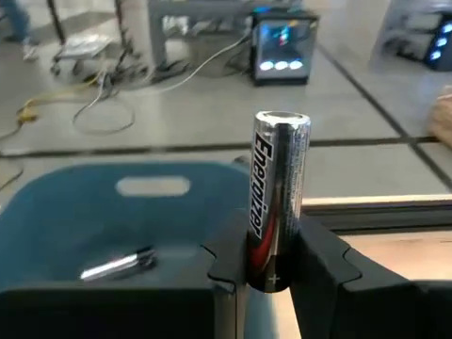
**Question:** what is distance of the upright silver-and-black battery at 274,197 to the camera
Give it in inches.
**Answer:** 3 inches.

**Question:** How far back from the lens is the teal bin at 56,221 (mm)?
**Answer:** 190 millimetres.

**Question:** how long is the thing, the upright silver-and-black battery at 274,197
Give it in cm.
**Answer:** 5 centimetres.

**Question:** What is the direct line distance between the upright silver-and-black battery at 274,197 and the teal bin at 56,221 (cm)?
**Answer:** 17 centimetres.

